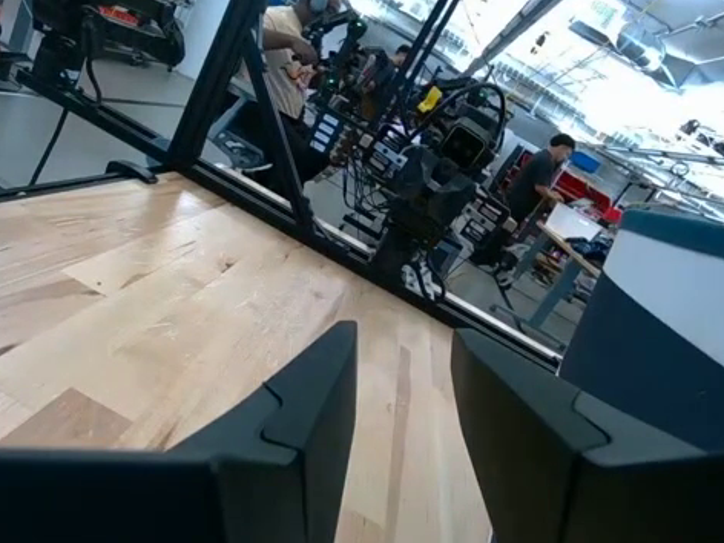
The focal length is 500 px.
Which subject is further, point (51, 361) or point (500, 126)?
point (500, 126)

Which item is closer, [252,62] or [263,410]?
[263,410]

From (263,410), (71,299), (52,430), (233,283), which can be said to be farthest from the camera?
(233,283)

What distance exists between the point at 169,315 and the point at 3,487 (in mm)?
409

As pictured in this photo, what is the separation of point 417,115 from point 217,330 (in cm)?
35.8

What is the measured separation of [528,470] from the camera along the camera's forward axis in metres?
0.072

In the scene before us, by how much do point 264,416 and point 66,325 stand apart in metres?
0.336

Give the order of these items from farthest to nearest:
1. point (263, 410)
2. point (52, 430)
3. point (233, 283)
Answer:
point (233, 283) → point (52, 430) → point (263, 410)

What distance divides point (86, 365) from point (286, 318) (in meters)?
0.226

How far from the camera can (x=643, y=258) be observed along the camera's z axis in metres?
0.188

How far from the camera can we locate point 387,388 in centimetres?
49.9

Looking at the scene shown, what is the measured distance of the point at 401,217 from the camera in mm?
734

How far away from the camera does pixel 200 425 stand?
1.074 ft

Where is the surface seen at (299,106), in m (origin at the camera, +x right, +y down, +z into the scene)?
(-0.292, -0.771, 2.332)

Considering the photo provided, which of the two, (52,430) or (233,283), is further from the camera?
(233,283)

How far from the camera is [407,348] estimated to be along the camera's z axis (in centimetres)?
61.5

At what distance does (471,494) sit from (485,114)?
0.407 m

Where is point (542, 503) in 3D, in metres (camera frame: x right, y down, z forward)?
(0.025, 0.032, 0.069)

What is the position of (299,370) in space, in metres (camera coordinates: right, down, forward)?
(-0.010, 0.016, 0.081)

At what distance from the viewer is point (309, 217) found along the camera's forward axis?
0.752 m

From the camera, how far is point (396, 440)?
42.6cm

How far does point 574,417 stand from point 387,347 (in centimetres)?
52.7

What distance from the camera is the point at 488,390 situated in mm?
86
